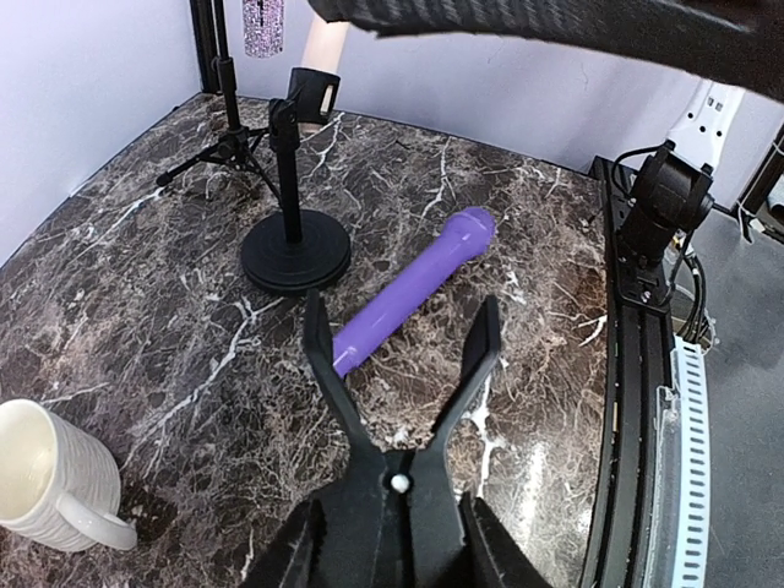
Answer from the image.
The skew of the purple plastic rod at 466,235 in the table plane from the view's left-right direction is 47 degrees.
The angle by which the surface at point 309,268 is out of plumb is 85 degrees.
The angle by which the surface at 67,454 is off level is 85 degrees.
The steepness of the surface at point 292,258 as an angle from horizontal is 4 degrees.
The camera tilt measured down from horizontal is 51 degrees.
